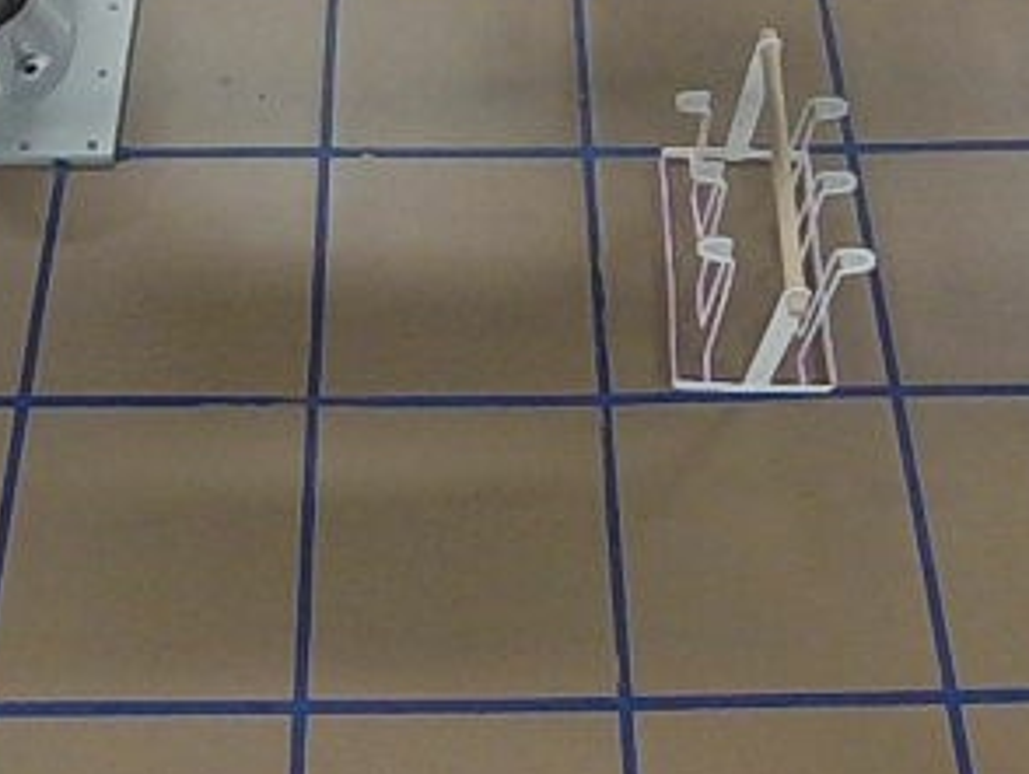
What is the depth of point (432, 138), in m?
1.188
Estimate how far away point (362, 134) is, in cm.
119.0
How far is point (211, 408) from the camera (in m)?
1.060
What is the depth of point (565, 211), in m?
1.149
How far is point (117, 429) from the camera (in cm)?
105.2
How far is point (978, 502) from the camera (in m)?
1.015
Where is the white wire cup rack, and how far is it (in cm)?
(754, 271), 111.5 cm
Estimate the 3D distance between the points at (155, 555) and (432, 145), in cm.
43.1
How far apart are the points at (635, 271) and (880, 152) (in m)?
0.260
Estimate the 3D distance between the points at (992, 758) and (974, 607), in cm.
10.6
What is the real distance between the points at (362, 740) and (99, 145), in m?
0.565
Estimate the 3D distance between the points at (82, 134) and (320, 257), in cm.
25.2
